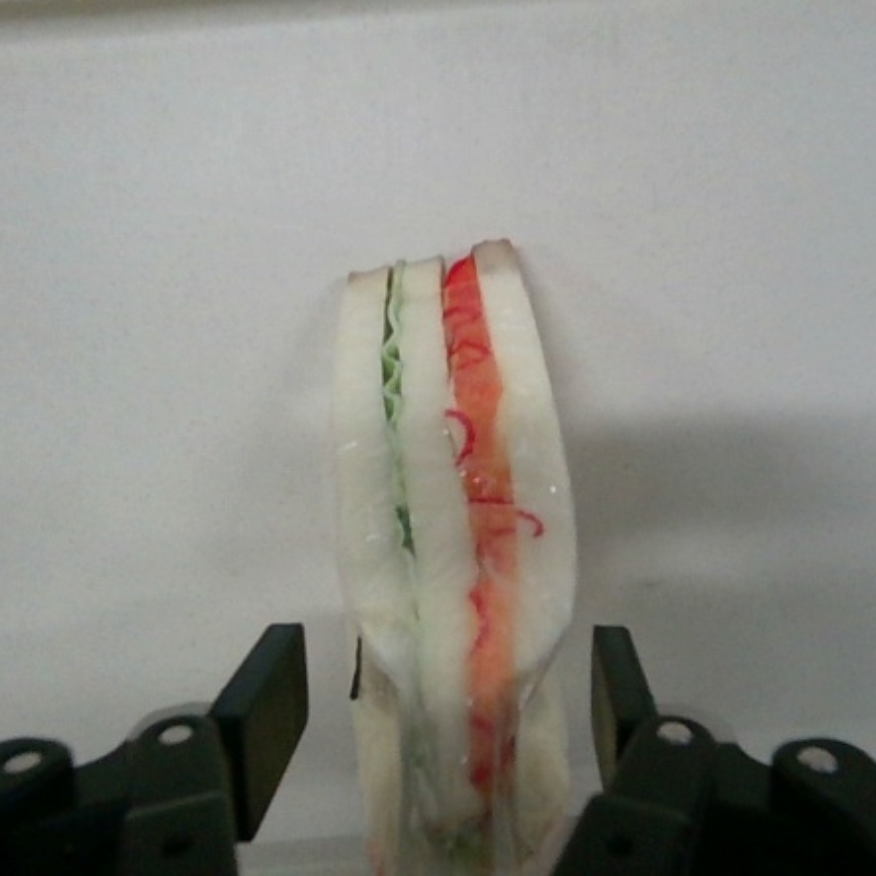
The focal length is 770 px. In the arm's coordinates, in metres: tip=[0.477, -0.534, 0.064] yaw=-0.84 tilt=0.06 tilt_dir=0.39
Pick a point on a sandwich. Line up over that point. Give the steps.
Sandwich: pixel (455, 521)
Where the gripper would land: (452, 657)
Error right in the picture ≈ 0.001 m
Error up in the picture ≈ 0.031 m
Picture right, in the arm's axes = (cos(yaw), sin(yaw)) = (cos(-0.84), sin(-0.84)) = (0.667, -0.745)
Picture up, in the arm's axes = (-sin(yaw), cos(yaw)) = (0.745, 0.667)
Move = error right × picture right + error up × picture up = 0.001 × (0.667, -0.745) + 0.031 × (0.745, 0.667) = (0.024, 0.020) m
Goal = tip + move = (0.477, -0.534) + (0.024, 0.020) = (0.501, -0.514) m
Distance to move = √(0.024² + 0.020²) = 0.031 m
Lined up before the move (within 0.02 m)? 0.031 ≥ 0.02, so no
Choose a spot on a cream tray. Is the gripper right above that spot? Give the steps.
Cream tray: pixel (861, 224)
Where the gripper would land: (452, 657)
Error right in the picture ≈ 0.114 m
Error up in the picture ≈ 0.097 m
Picture right, in the arm's axes = (cos(yaw), sin(yaw)) = (cos(-0.84), sin(-0.84)) = (0.667, -0.745)
Picture up, in the arm's axes = (-sin(yaw), cos(yaw)) = (0.745, 0.667)
Move = error right × picture right + error up × picture up = 0.114 × (0.667, -0.745) + 0.097 × (0.745, 0.667) = (0.148, -0.020) m
Goal = tip + move = (0.477, -0.534) + (0.148, -0.020) = (0.625, -0.554) m
Distance to move = √(0.148² + (-0.020)²) = 0.149 m
Lined up (within 0.02 m)? 0.149 ≥ 0.02, so no
